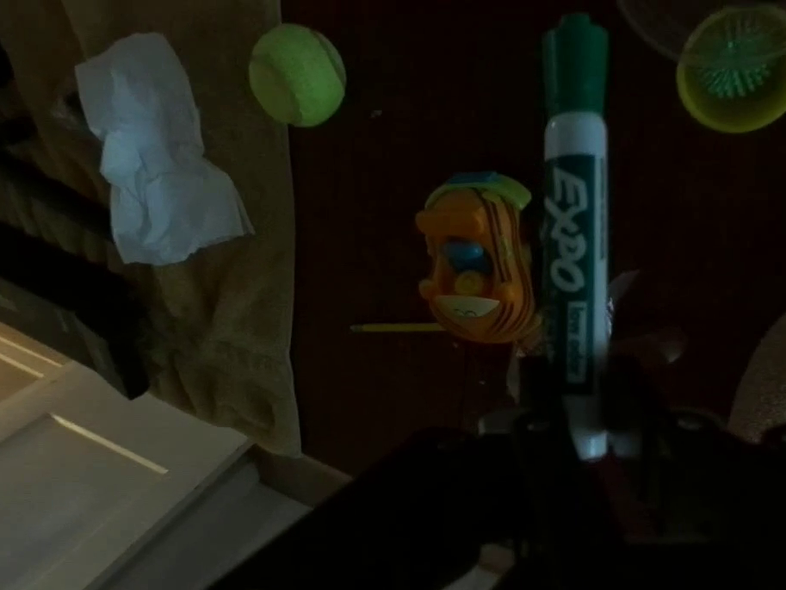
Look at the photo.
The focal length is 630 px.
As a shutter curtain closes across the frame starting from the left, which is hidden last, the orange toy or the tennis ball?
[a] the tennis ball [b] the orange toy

[b] the orange toy

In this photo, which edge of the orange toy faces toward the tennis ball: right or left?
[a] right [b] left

[b] left

